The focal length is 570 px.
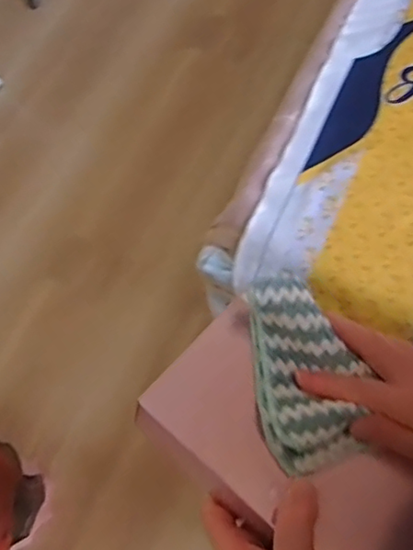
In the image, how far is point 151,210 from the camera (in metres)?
1.643

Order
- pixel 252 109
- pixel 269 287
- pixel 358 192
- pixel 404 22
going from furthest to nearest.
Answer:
pixel 252 109 → pixel 404 22 → pixel 358 192 → pixel 269 287

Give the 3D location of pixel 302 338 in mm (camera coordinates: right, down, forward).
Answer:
(62, 39, 367)

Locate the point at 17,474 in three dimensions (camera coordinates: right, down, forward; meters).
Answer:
(-0.354, 0.371, 1.181)

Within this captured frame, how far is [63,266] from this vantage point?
66.31 inches

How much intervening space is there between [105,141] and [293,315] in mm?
1481

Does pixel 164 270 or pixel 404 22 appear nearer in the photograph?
pixel 404 22

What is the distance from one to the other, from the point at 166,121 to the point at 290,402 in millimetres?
1441

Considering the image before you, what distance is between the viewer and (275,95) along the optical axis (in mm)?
1515

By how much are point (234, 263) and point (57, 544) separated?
86.7cm

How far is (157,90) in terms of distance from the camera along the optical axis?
1.722m

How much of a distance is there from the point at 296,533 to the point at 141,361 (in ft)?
3.895

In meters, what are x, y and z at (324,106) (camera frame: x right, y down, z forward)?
(0.196, -0.281, 0.906)

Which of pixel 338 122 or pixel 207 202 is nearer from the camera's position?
pixel 338 122

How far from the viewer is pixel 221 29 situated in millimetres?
1711

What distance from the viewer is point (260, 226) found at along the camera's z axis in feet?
2.855

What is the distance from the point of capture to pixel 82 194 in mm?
1709

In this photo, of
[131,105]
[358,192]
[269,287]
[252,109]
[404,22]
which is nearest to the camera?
[269,287]

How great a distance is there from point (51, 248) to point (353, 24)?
1086mm

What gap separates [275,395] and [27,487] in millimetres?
974

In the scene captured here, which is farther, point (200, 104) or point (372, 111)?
point (200, 104)

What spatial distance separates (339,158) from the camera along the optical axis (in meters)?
0.867

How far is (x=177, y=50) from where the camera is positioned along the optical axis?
1748mm
